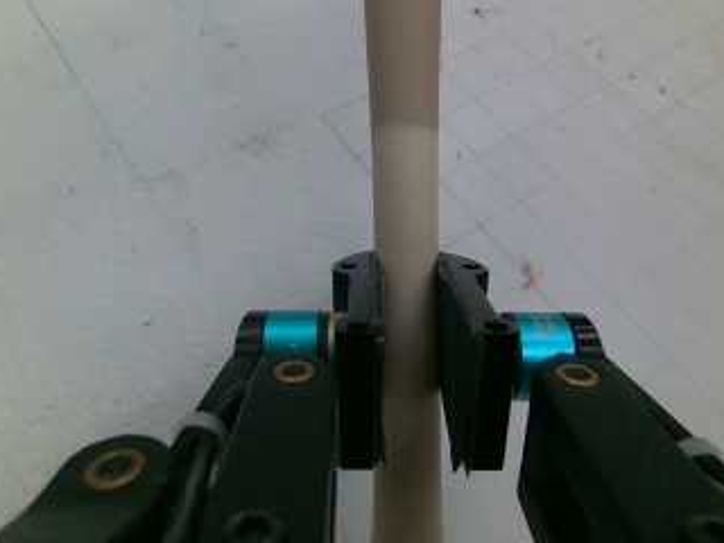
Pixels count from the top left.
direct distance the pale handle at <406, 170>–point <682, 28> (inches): 8.9
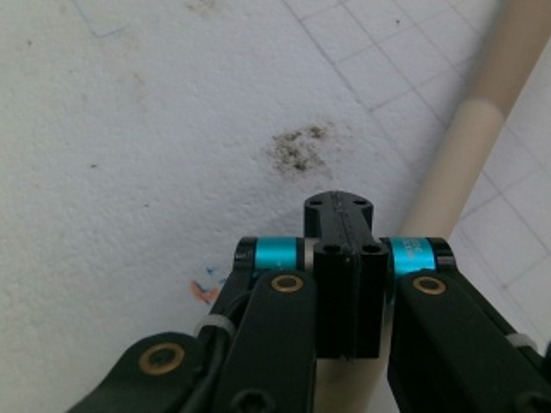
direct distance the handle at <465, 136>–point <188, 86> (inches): 3.8
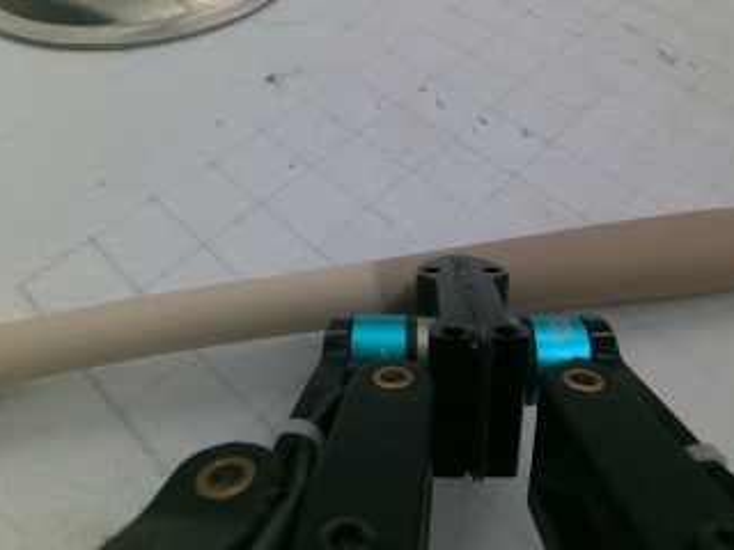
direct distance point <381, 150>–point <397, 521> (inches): 5.0
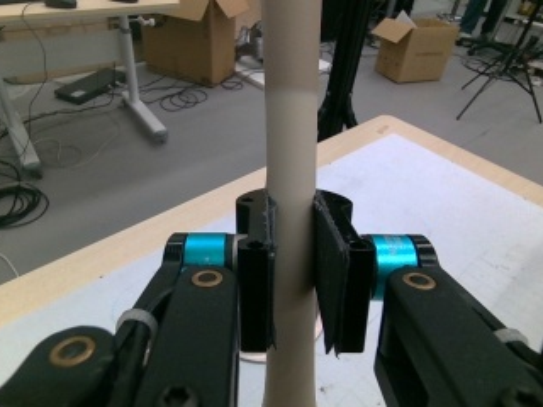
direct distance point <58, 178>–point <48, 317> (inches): 52.9
